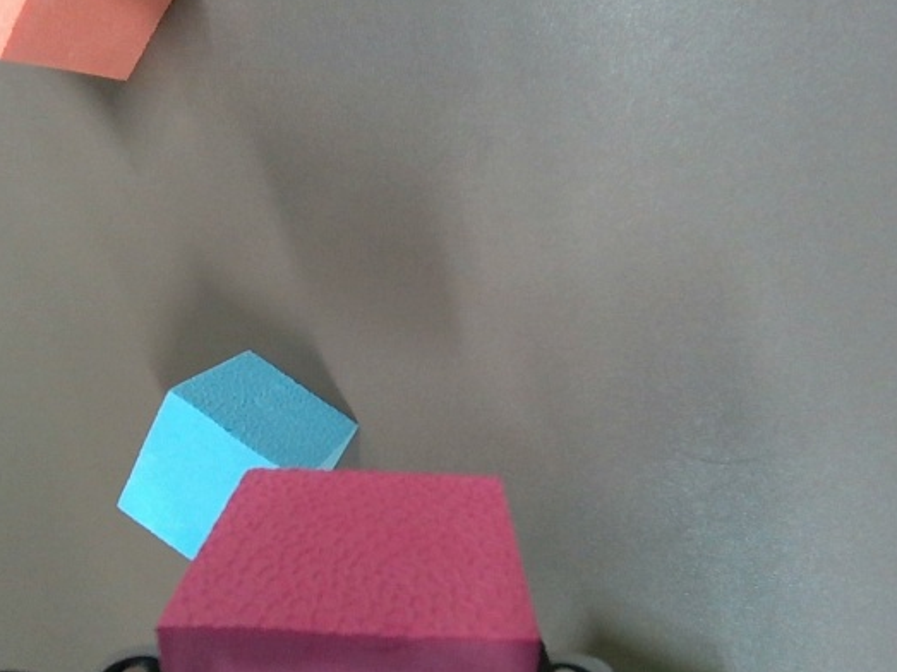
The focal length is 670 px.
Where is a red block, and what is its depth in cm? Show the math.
Position in the image: (349, 628)
Edges: (158, 628), (535, 628)
Size in pixels = 535 − 158 = 377 px
Physical size ≈ 6.1 cm
Depth = focal length × physical size / size in pixels = 670 × 6.1 / 377 = 10.8 cm
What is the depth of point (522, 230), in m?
0.242
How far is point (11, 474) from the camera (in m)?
0.356
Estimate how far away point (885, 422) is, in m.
0.231
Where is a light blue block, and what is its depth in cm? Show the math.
Position in the image: (239, 417)
Edges: (172, 544), (287, 378)
Size in pixels = √((287 − 172)² + (544 − 378)²) = 202 px
Physical size ≈ 8.0 cm
Depth = focal length × physical size / size in pixels = 670 × 8.0 / 202 = 26.5 cm
